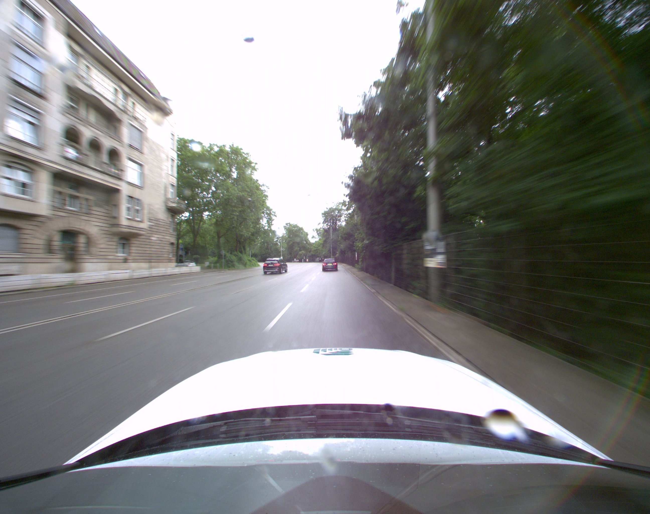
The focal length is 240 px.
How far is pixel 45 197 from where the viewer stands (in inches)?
626

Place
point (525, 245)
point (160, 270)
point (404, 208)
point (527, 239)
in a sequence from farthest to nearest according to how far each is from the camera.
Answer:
1. point (160, 270)
2. point (404, 208)
3. point (527, 239)
4. point (525, 245)

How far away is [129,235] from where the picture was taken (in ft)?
75.6

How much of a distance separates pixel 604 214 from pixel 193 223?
2182 inches

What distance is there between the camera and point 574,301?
3.93 meters

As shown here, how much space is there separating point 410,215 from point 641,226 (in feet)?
30.4

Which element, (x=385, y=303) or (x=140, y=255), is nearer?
(x=385, y=303)

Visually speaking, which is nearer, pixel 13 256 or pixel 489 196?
pixel 489 196

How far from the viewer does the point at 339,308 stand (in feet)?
24.2

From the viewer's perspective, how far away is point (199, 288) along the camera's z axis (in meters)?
13.0

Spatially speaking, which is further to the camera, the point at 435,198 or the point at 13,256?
the point at 13,256

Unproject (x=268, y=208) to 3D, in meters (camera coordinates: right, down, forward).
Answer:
(-14.28, -11.02, 57.25)

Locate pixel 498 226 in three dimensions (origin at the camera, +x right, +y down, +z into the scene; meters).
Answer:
(2.57, -0.44, 3.70)

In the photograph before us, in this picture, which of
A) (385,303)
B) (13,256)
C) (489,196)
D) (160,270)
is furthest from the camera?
(160,270)

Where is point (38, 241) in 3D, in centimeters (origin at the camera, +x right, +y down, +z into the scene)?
(-1918, -93, 1602)

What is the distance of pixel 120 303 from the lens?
8.70m

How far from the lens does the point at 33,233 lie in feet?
51.9

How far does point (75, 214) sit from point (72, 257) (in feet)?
10.6

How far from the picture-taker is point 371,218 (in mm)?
11526

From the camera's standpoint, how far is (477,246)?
5.73 meters

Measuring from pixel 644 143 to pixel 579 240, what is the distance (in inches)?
57.3

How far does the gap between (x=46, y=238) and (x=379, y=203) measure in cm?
2215

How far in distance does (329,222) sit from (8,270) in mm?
64446
